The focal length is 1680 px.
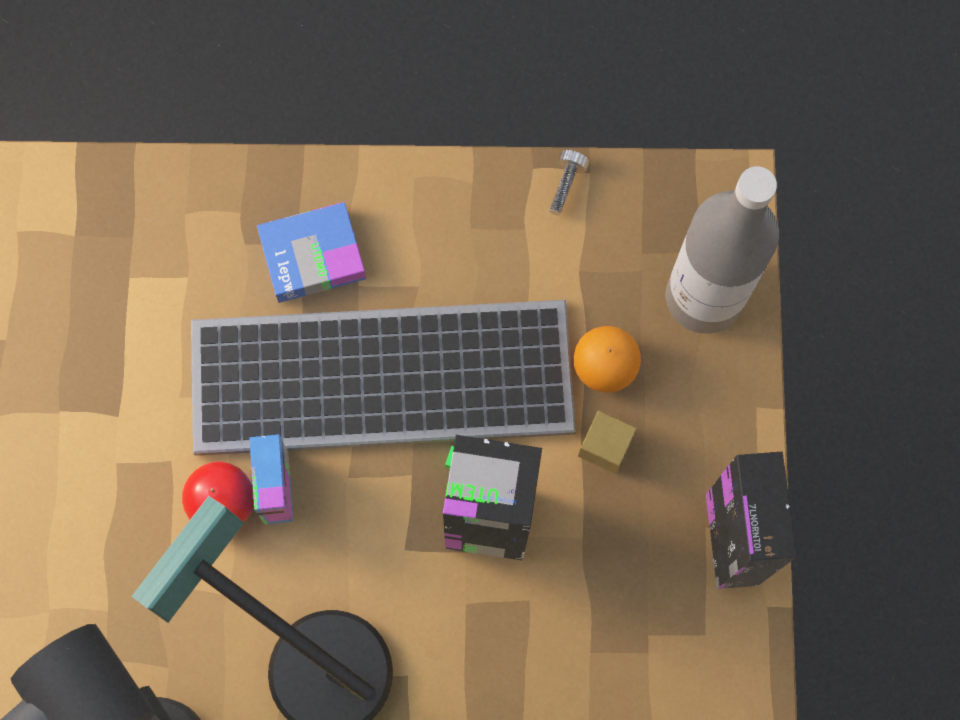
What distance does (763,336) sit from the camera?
161.0 cm

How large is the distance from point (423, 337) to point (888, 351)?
0.990 m

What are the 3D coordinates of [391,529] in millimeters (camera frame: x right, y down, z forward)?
(-82, 157, 1558)

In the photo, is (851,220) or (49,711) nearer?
(49,711)

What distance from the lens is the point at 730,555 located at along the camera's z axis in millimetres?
1458

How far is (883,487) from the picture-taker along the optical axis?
7.562 feet

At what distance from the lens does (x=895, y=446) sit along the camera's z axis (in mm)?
2320

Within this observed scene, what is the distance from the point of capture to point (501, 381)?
1.578 meters

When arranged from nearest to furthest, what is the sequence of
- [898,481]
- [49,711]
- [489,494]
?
[49,711], [489,494], [898,481]

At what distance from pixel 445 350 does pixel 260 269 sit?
0.653 ft

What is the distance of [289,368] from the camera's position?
1.579m

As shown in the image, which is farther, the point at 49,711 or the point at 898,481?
the point at 898,481

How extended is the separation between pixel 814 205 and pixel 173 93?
943mm

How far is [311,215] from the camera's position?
1608mm

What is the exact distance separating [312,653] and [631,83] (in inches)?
55.73

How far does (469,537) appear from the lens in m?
1.467

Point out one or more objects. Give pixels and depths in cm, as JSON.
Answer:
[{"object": "box", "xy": [311, 252], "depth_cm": 159.8}]

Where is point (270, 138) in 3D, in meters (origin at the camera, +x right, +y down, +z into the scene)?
(-0.303, -0.321, 2.428)
